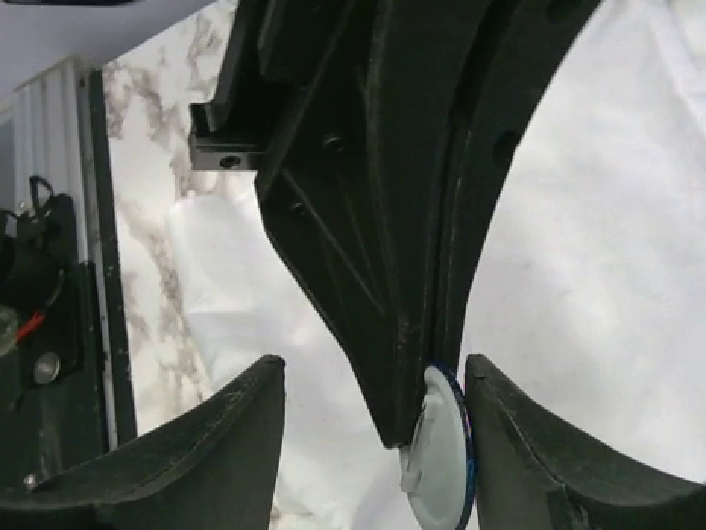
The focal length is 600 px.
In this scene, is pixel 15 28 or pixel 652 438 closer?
pixel 652 438

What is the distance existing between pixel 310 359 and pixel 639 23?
1.149 ft

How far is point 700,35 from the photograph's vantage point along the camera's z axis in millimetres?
429

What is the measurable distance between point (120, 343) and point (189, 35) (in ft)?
1.115

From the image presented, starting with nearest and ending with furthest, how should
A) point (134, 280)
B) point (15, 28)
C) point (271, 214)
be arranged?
point (271, 214), point (134, 280), point (15, 28)

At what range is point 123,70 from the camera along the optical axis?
69.3 cm

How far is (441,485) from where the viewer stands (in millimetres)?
141

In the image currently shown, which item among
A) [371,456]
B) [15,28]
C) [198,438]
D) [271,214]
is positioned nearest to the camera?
[198,438]

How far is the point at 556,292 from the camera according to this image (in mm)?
405

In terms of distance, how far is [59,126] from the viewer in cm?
70.4

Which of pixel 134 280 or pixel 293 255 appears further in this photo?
pixel 134 280

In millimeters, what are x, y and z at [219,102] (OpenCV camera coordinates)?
(-35, -43, 164)

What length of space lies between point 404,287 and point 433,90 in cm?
4.5

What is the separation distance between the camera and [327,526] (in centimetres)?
29.1

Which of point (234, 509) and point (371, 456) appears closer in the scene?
point (234, 509)

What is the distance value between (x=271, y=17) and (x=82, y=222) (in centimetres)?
56.7

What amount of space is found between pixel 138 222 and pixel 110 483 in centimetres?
55.9

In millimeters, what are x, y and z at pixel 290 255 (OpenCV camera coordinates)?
(-17, -2, 171)

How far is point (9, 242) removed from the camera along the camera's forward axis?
553mm

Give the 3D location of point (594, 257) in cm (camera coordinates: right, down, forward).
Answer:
(16.7, -0.5, 40.2)

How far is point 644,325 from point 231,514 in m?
0.344

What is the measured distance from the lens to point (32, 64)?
74.3 cm

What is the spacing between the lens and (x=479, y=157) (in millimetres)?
136
